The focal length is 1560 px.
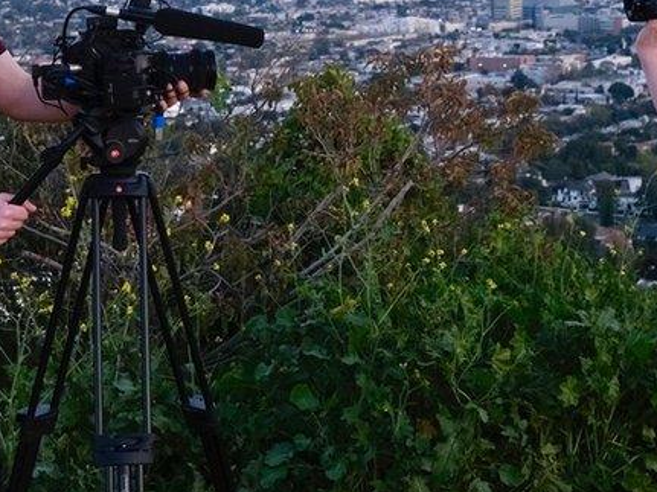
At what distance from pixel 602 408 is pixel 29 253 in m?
2.14

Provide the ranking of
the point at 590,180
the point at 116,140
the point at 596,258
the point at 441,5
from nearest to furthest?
the point at 116,140
the point at 596,258
the point at 590,180
the point at 441,5

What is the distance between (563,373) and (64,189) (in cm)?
228

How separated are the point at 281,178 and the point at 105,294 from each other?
1003 millimetres

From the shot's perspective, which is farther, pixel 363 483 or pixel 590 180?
pixel 590 180

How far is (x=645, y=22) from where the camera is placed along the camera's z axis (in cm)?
368

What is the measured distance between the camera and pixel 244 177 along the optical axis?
630 centimetres

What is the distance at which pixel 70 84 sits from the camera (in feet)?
11.2

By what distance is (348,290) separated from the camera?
17.2 ft

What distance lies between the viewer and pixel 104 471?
12.7 ft

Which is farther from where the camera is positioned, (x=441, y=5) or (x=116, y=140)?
(x=441, y=5)

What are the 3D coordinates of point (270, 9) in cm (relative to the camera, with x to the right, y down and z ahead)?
(-37, -150, 983)

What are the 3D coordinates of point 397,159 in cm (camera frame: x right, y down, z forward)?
(28, -36, 642)

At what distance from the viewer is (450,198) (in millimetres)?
6377

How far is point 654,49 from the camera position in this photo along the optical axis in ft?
12.1

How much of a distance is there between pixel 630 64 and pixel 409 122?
14.8 feet

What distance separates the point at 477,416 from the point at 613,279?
959 mm

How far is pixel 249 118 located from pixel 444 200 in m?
0.89

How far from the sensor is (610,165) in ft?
25.6

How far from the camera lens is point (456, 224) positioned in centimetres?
611

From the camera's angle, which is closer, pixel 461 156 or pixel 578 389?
pixel 578 389

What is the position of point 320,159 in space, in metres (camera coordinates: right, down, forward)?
(-0.03, -0.36, 6.39)

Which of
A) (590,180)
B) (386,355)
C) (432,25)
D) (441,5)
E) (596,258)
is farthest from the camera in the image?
(441,5)
